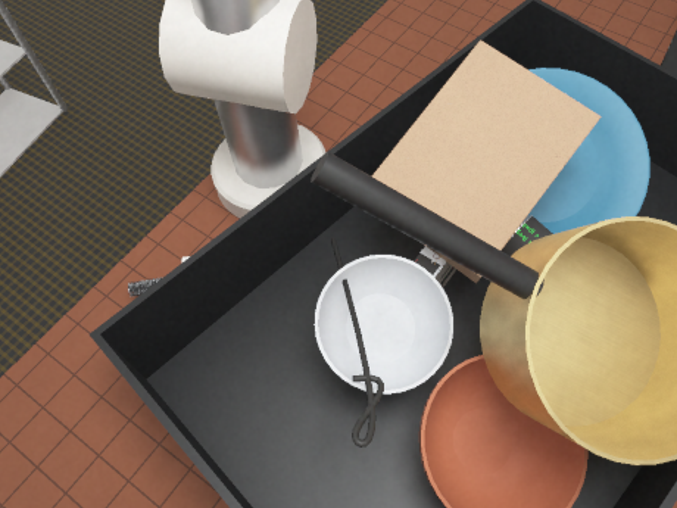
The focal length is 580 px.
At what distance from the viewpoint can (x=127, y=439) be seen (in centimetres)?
56.0

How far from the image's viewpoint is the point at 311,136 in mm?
690

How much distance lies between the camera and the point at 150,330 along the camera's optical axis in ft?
1.75

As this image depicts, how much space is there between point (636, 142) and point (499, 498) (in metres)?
0.38

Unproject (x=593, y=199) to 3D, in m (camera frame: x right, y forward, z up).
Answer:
(0.273, 0.612, 0.058)

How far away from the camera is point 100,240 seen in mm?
1409

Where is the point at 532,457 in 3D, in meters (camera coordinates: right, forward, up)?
(0.174, 0.523, -0.182)

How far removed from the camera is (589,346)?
1.601 feet

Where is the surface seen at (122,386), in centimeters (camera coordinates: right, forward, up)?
(-21.1, 58.6, -12.9)

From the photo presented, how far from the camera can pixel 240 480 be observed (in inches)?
21.04

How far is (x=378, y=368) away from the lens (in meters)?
0.53

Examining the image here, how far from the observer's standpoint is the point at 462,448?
0.53 m

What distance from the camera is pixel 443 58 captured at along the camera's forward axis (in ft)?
2.62
